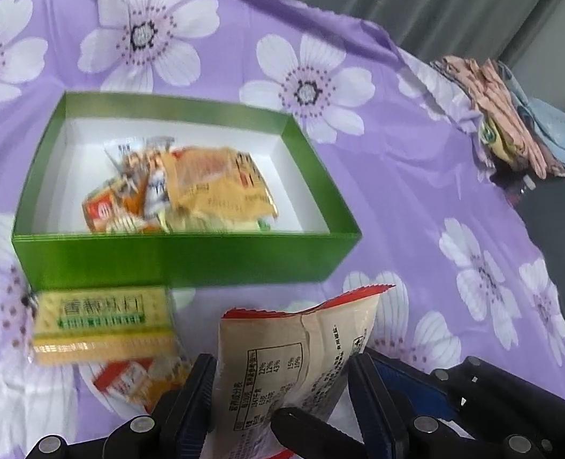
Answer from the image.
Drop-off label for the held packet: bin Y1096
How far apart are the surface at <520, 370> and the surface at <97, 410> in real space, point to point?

52.4 cm.

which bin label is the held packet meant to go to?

Bin Y1096

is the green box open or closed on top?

It's open at the top.

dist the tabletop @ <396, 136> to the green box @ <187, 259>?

50.7 cm.

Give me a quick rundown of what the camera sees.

A black gripper is holding a tan packet with red edges over a purple cloth printed with white flowers. Behind it is an open green box with a white interior and several small packets inside. Two more packets lie on the cloth at the left, and some bunched fabric is at the upper right.

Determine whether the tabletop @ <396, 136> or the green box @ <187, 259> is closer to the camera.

The green box.

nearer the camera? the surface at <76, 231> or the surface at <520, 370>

The surface at <76, 231>.

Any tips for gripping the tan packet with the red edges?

Squeeze it gently, since the wrapper looks thin and could crumple or tear.

